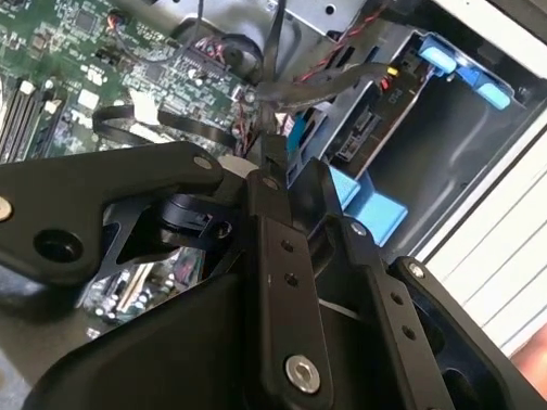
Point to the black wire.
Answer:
(277, 45)

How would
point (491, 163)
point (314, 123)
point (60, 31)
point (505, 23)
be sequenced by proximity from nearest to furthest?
point (505, 23) < point (491, 163) < point (314, 123) < point (60, 31)

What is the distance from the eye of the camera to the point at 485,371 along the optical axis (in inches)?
3.57

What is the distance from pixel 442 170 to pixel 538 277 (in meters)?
0.276

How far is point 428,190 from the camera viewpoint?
243mm

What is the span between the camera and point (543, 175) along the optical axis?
1.251 ft

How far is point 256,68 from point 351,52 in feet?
0.286

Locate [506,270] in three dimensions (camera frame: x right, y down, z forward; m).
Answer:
(0.234, 0.066, 0.431)

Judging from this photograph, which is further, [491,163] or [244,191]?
[491,163]

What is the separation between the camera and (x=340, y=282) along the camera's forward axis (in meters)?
0.106

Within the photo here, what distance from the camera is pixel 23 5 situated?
29.8 cm

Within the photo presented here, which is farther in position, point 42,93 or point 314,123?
point 42,93

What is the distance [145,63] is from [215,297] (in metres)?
0.279

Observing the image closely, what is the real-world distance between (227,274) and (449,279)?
15.77 inches

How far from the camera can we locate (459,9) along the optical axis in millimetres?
164

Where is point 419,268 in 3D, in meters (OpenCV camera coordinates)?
(0.040, 0.017, 0.118)

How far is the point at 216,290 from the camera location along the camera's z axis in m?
0.083

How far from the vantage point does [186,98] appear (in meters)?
0.329
